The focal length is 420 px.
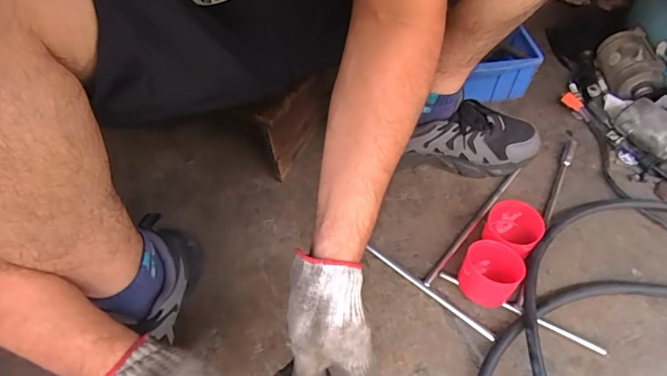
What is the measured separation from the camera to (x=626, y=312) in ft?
1.696

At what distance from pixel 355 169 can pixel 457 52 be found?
209 mm

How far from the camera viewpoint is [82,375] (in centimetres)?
29.5

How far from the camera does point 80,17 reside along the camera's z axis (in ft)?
0.709

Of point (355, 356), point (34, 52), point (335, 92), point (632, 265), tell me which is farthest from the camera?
point (632, 265)

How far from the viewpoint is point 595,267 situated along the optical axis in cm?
55.8

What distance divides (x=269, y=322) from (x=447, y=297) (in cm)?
22.4

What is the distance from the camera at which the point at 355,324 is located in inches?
13.18

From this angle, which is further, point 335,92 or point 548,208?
point 548,208

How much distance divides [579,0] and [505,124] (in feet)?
1.695

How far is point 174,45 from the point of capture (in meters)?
0.312

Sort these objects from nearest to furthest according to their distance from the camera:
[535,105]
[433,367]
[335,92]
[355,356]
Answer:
[355,356] → [335,92] → [433,367] → [535,105]

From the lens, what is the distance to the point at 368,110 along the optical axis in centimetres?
36.2

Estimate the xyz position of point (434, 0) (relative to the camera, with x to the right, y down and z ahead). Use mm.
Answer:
(84, -156, 349)

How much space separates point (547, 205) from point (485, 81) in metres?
0.236

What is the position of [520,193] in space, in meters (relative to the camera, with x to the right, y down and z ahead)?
(0.277, 0.008, 0.622)

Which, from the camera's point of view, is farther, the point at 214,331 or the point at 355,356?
the point at 214,331

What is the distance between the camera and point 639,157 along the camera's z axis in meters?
0.642

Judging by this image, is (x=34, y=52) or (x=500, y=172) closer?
(x=34, y=52)

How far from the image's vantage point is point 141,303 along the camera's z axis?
406 mm

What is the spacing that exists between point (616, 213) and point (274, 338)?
1.649 feet

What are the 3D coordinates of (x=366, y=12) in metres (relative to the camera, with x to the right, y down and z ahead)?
(0.029, -0.154, 0.368)

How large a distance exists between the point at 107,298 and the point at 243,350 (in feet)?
0.586
